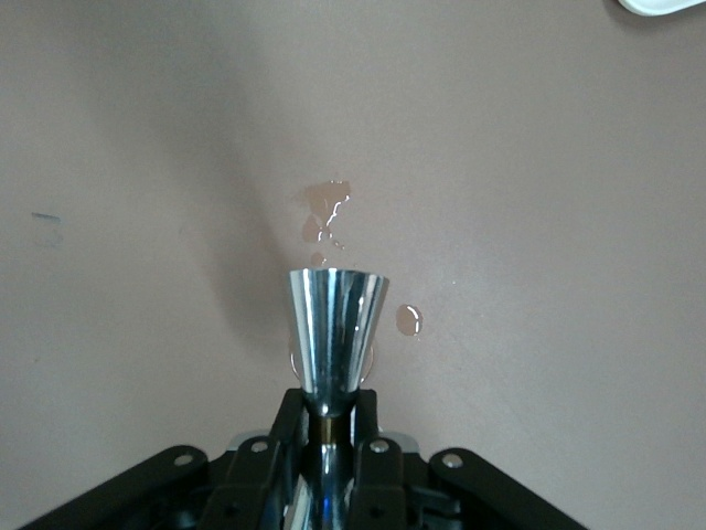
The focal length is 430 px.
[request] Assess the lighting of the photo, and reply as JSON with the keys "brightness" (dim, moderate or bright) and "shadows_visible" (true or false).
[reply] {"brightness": "moderate", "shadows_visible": true}
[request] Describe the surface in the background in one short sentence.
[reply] It is a plain, smooth greyish-beige surface with some clear liquid spilled on it.
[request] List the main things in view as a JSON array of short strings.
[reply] ["shiny metal jigger", "black gripper fingers", "puddles of clear liquid", "white object partly in view at the top right corner"]
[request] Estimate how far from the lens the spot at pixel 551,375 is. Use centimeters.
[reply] It's 36cm away.
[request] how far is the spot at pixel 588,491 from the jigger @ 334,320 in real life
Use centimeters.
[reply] Looks like 40cm.
